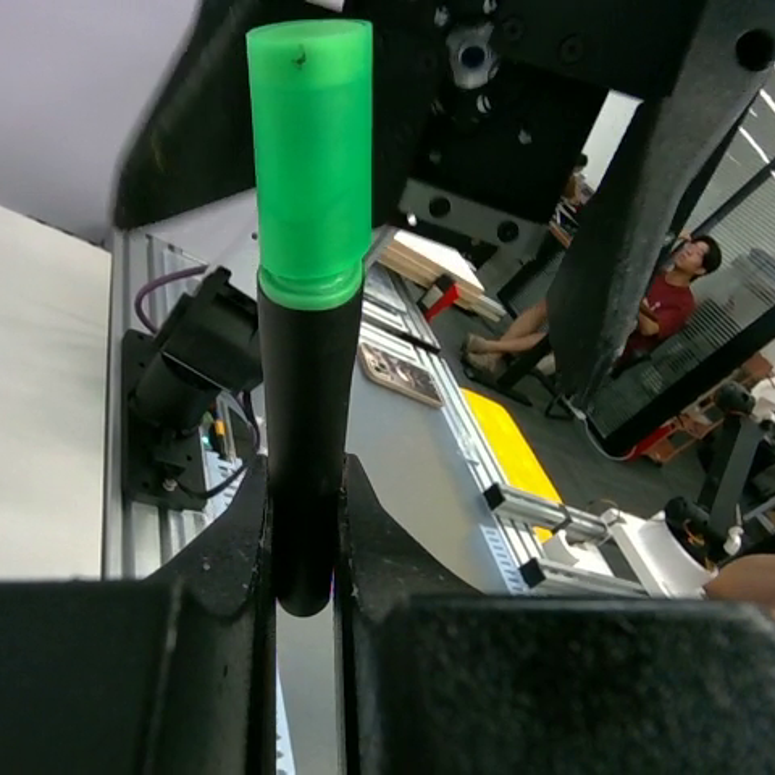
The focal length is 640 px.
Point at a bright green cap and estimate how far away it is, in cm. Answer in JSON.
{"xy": [309, 65], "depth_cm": 7.5}
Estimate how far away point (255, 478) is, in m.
0.132
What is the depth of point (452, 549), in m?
0.703
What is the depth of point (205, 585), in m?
0.079
